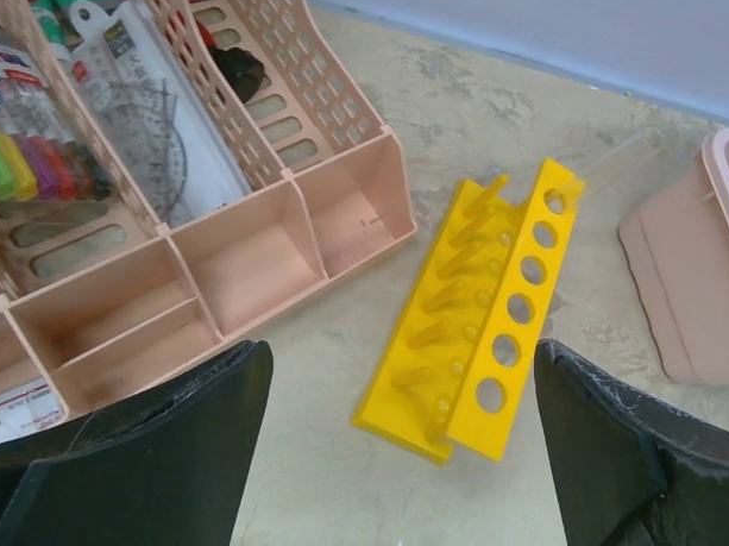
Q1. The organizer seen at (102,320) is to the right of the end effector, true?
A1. no

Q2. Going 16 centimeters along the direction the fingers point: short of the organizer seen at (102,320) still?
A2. no

